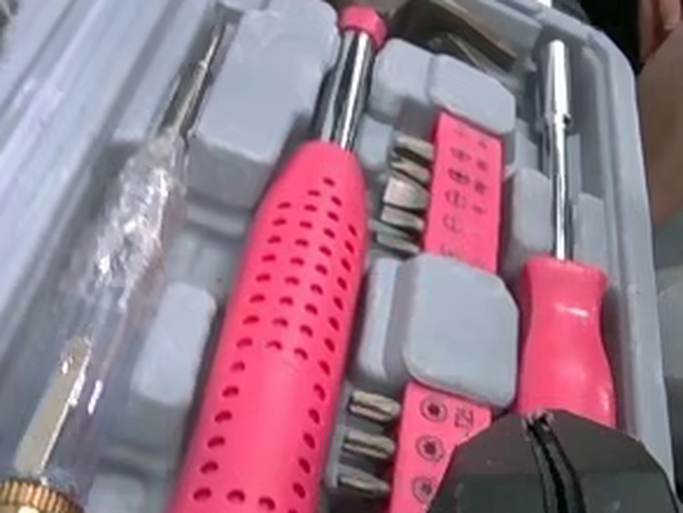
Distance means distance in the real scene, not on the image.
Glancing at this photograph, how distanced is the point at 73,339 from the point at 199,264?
1.34 inches

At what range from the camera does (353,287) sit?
166mm

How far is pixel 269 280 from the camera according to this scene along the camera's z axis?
0.16 meters

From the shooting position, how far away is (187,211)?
0.17 m

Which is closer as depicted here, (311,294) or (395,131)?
(311,294)

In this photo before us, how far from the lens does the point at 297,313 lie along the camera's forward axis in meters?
0.15

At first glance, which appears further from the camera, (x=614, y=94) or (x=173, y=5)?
(x=614, y=94)

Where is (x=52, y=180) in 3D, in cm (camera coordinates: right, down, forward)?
(-4.4, -1.1, 15.0)

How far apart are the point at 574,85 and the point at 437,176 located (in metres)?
0.07

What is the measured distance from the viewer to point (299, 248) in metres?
0.16

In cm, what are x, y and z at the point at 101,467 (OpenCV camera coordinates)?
(-3.4, 3.0, 13.3)

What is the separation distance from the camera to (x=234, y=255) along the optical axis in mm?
172

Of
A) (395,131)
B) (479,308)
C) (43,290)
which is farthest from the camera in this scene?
(395,131)

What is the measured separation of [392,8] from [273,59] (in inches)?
1.91

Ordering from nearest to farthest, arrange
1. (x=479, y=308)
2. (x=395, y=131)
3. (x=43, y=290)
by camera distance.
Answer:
1. (x=43, y=290)
2. (x=479, y=308)
3. (x=395, y=131)

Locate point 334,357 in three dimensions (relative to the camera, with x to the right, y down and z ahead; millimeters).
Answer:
(-1, 17, 153)

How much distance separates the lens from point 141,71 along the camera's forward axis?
0.573ft

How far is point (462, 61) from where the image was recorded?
0.751ft

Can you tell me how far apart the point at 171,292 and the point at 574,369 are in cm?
7.2

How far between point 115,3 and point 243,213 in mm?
47

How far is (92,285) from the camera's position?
14.2cm

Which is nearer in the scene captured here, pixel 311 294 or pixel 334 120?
pixel 311 294
